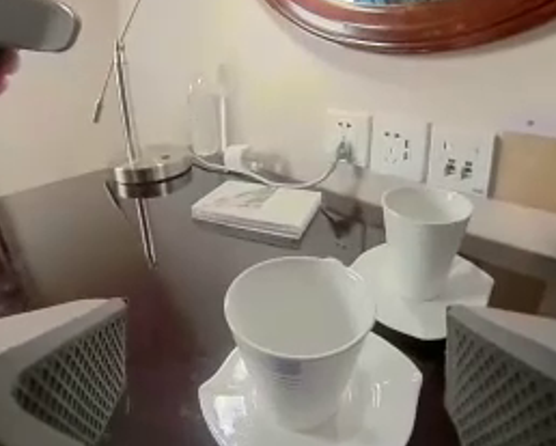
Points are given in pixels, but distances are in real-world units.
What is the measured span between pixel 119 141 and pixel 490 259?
52.09 inches

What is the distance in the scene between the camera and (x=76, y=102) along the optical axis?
41.77 inches

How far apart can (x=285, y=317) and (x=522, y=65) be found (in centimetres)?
38.0

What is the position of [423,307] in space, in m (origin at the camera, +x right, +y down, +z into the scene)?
(0.133, 0.082, 0.292)

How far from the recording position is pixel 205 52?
717mm

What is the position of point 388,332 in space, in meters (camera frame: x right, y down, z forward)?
(0.095, 0.098, 0.279)

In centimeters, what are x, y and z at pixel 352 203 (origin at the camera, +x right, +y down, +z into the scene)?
(12.3, -3.0, 53.1)

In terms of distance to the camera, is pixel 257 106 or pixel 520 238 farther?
pixel 257 106

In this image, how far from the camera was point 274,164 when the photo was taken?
0.669 m

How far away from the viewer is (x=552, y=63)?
0.885ft

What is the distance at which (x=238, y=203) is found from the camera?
49.6cm

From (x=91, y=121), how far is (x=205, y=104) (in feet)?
2.338

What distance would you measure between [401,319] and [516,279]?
163mm

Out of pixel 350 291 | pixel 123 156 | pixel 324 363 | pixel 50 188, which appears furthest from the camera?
pixel 123 156

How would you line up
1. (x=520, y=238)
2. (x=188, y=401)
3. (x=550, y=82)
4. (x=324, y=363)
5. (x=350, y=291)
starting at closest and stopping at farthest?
(x=324, y=363), (x=350, y=291), (x=188, y=401), (x=550, y=82), (x=520, y=238)

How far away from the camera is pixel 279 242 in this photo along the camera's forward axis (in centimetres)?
42.7

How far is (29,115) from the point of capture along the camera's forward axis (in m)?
0.957

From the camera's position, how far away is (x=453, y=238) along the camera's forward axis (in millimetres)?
250

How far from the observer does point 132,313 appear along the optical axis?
31.5 centimetres

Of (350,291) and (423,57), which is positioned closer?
(350,291)

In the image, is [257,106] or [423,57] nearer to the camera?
[423,57]

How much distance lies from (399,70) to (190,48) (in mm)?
590

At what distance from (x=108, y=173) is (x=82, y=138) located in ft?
2.106
